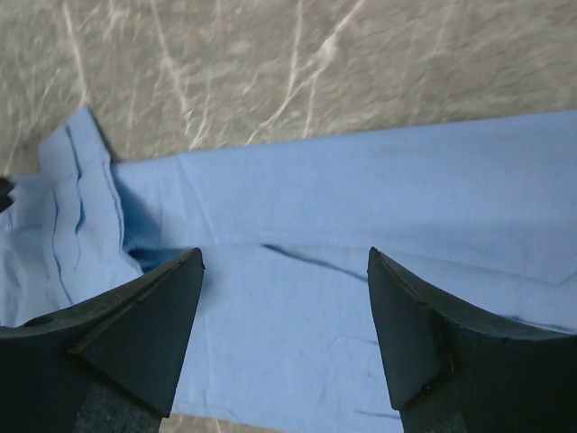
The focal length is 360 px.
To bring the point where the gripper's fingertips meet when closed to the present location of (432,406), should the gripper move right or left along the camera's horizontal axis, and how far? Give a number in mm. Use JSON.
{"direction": "right", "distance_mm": 36}

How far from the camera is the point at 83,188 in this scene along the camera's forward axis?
0.374 m

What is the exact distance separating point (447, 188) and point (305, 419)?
238 millimetres

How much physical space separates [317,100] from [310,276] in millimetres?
144

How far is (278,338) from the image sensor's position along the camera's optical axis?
0.315 m

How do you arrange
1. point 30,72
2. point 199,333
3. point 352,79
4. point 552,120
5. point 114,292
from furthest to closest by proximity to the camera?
point 30,72, point 199,333, point 352,79, point 552,120, point 114,292

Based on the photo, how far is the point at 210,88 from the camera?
0.312 meters

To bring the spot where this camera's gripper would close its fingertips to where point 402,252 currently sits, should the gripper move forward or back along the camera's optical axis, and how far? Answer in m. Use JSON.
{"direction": "forward", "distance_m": 0.121}

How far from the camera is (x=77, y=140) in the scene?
1.236 feet

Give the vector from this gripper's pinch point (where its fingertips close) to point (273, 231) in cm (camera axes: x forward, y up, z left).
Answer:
(15.7, 0.4, 1.4)

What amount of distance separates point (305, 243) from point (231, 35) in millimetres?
186

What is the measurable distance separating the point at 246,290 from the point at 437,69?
23.6 cm

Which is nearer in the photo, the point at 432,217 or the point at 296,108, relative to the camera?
the point at 432,217

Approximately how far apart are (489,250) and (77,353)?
0.256 metres

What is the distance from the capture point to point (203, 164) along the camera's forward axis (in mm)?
321

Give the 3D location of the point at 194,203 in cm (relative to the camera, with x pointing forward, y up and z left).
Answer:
(33.1, 1.0, 9.5)

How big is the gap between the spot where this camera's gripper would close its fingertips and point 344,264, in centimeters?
14.8

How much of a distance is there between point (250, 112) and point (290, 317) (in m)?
0.180

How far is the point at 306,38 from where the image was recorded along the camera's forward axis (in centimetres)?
27.6

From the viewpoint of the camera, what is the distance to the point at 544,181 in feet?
0.758

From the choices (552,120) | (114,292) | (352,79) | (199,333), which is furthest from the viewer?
(199,333)

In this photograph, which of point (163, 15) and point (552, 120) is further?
point (163, 15)

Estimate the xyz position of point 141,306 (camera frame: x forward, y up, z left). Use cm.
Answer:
(9.2, -2.4, 4.0)

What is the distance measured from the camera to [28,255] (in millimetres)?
424

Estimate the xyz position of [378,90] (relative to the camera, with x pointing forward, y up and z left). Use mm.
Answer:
(262, 92, -61)

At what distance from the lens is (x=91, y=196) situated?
367mm

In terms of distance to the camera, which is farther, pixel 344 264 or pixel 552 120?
pixel 344 264
